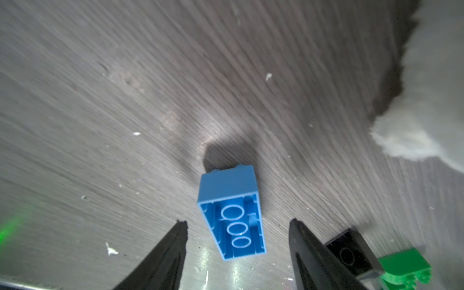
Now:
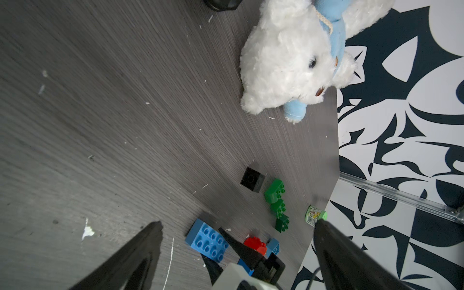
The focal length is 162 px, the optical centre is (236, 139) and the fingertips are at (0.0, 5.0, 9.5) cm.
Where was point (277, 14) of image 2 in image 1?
out of view
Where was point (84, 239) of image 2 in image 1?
[110, 255]
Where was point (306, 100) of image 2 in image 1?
out of view
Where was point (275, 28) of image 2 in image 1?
out of view
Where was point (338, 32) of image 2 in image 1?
out of view
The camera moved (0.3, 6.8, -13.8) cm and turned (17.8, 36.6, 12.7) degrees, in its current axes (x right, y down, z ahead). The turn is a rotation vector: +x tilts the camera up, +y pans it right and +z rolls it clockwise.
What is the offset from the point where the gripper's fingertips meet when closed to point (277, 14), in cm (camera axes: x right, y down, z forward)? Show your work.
In image 1: out of view, so can't triangulate
Estimated depth ≈ 16.1 cm
Right of the camera ≈ 4.1 cm
Down from the camera ≈ -11.7 cm
Offset = (right, down, depth) - fingertips = (4.1, -11.7, 16.1) - (0.0, 5.0, 9.5) = (4.1, -16.7, 6.6) cm
Is that point where the fingertips would close? no
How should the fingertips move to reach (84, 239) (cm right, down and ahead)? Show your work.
In image 1: (110, 255)
Lens distortion: small
Without the rotation = (110, 255) rotated by (-17.8, -36.6, -12.7) degrees = (-966, 1539)
Parallax in y = 1539 - 239 = 1300 px
Pixels from centre = 1539 - 139 = 1400 px
Depth = (focal length · move down - pixels from centre · move ahead) / parallax = (162 · 6.8 - 1400 · (-13.8)) / 1300 = (1101.6 - (-19320)) / 1300 = 20421.6 / 1300 = 15.7 cm
Right of the camera ≈ -14.7 cm
Down from the camera ≈ 9.1 cm
Offset = (right, down, depth) - fingertips = (-14.7, 9.1, 15.7) - (0.0, 5.0, 9.5) = (-14.7, 4.1, 6.2) cm
Is that point where the fingertips would close? no
